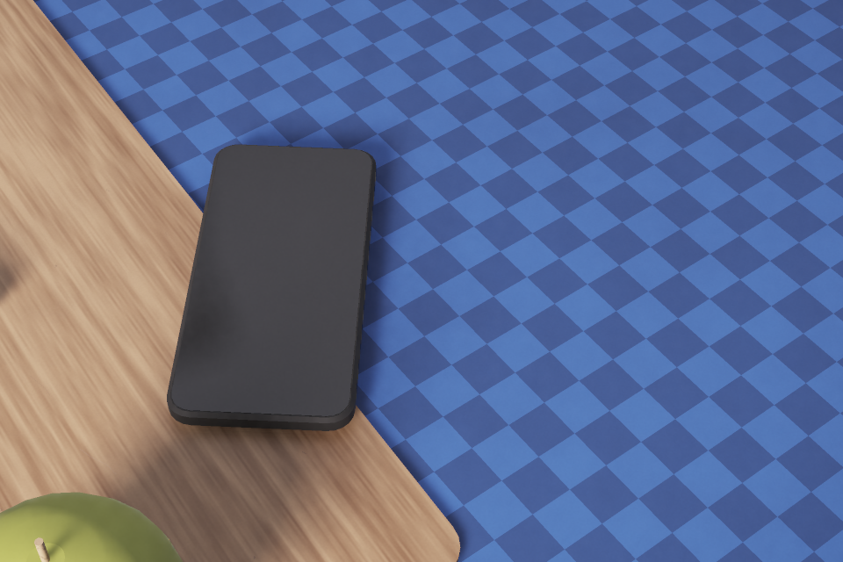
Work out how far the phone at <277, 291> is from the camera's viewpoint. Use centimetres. 54.4
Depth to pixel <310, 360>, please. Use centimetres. 52.2
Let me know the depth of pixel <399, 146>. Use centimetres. 61.4
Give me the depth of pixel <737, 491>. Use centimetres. 49.9
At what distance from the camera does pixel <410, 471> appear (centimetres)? 50.3
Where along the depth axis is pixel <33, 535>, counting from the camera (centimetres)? 40.2
